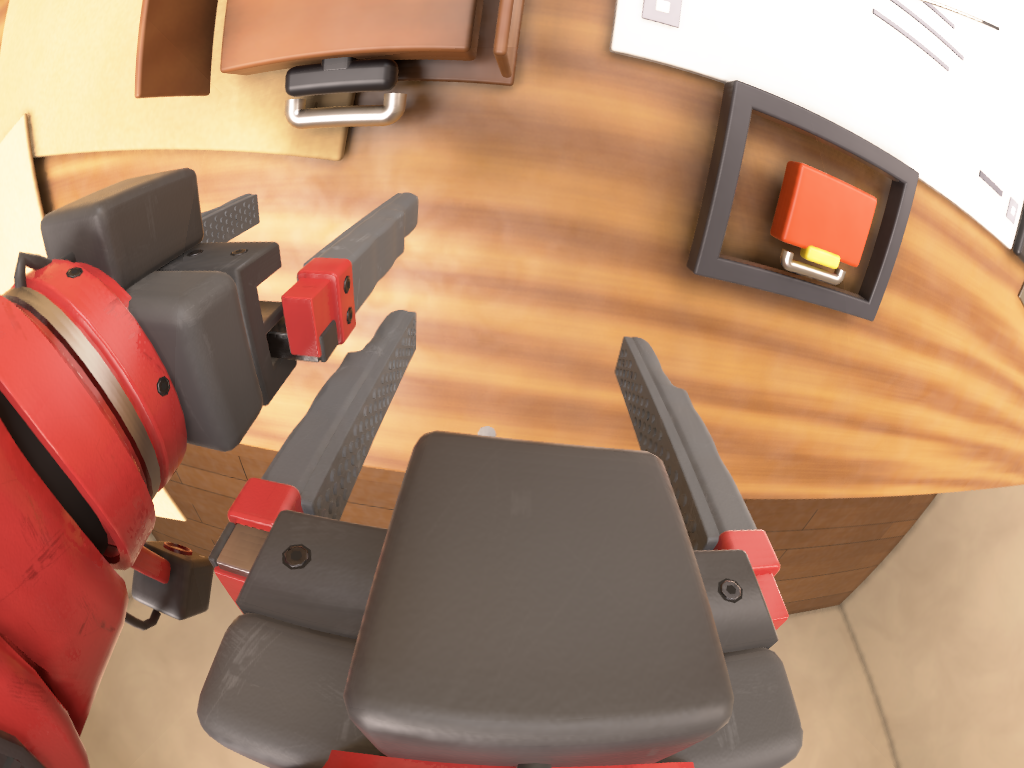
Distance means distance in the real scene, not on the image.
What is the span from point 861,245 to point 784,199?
0.218ft

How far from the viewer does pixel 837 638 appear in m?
1.837

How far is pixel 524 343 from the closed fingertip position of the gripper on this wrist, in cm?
12.0

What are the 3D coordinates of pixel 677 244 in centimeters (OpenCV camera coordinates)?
(10.4, -8.7, 24.6)

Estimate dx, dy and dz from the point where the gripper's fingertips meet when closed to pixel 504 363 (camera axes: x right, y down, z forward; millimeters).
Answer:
(-8, 2, 128)

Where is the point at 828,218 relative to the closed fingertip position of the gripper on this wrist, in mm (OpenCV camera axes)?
(187, -83, 28)

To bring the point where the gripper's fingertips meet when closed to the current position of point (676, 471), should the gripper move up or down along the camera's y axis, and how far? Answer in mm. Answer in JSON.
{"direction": "down", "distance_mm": 39}

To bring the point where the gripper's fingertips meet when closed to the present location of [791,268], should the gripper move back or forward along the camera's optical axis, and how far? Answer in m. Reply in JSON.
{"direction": "forward", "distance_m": 0.049}

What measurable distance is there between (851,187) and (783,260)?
0.226 feet

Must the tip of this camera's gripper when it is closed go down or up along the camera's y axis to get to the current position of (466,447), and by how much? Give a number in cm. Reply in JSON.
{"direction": "down", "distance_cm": 2.4}

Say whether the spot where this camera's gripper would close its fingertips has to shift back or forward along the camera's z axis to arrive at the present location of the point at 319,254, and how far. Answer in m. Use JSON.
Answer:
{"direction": "back", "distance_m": 0.053}

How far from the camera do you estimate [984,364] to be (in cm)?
27.2

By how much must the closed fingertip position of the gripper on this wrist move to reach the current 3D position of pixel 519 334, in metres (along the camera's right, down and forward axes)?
(0.002, -0.016, 0.116)

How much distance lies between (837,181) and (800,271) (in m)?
0.063

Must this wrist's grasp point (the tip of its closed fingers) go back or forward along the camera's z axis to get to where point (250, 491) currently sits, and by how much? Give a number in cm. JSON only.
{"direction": "back", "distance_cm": 9.6}

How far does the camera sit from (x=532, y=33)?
0.182 meters

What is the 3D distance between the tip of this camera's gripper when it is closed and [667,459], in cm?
8.0

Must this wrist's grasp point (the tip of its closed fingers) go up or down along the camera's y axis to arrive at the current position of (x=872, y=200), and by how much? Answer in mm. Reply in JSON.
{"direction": "up", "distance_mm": 98}

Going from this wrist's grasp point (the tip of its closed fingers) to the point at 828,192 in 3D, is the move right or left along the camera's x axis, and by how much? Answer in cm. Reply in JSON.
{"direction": "right", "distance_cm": 18.4}

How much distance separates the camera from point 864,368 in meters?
0.285
